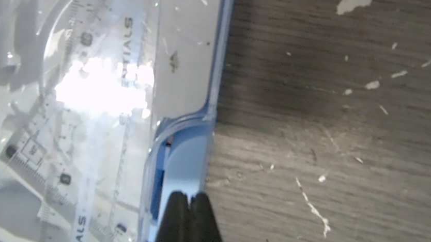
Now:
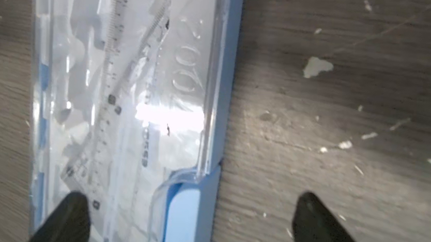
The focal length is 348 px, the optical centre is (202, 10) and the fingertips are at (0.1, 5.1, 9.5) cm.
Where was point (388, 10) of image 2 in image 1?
out of view
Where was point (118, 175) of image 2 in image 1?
[88, 139]
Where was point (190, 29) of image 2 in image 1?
out of view
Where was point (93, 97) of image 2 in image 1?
[46, 47]
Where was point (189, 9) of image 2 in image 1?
out of view
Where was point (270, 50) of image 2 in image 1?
out of view
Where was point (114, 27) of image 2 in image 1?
out of view
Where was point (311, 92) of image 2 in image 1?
[342, 30]
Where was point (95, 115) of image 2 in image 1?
[48, 72]
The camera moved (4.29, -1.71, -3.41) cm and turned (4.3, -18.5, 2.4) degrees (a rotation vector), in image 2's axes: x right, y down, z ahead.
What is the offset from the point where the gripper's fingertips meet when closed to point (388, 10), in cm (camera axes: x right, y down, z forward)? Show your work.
Match in image 1: out of view, so can't triangulate
Depth ≈ 11.6 cm
Right of the camera = (x − centre x) × depth ÷ focal length = (388 − 202) × 11.6 ÷ 348 = 6.2 cm
Down from the camera = (y − centre y) × depth ÷ focal length = (10 − 10) × 11.6 ÷ 348 = 0.0 cm
Offset = (right, down, depth) − fingertips = (6.2, 0.0, 11.6) − (0.1, 5.1, 9.5) = (6.1, -5.1, 2.1) cm
If I closed now, would that point be between the fingertips? no
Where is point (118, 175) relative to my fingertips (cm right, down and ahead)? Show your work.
Match in image 1: (88, 139)
Lens distortion: small
Corrected for the turn = (88, 139) rotated by (-4.3, 18.5, -2.4) degrees = (208, 165)
Disparity in x = 208 − 118 = 90 px
Pixels from centre = 208 − 202 = 6 px
Depth = (focal length × move right − pixels from centre × move ahead) ÷ disparity = (348 × 4.29 − 6 × (-3.41)) ÷ 90 = (1492.92 − (-20.46)) ÷ 90 = 1513.38 ÷ 90 = 16.8 cm
Right of the camera ≈ -4.0 cm
Down from the camera ≈ 7.4 cm
Offset = (right, down, depth) − fingertips = (-4.0, 7.4, 16.8) − (0.1, 5.1, 9.5) = (-4.1, 2.3, 7.3) cm
If I closed now, would that point be between the fingertips? no
